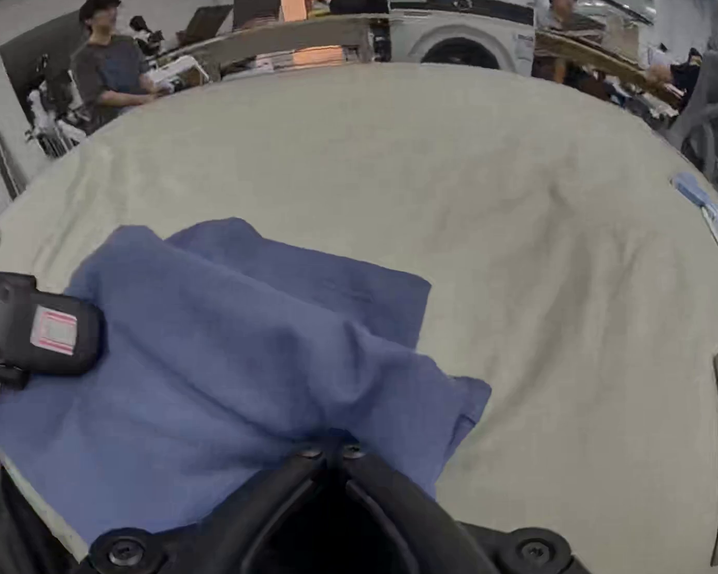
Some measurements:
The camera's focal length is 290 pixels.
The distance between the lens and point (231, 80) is 0.83 meters.
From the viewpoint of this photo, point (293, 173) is 0.24 meters away.
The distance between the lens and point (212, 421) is 0.09 meters.
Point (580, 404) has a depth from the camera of 0.12 meters.
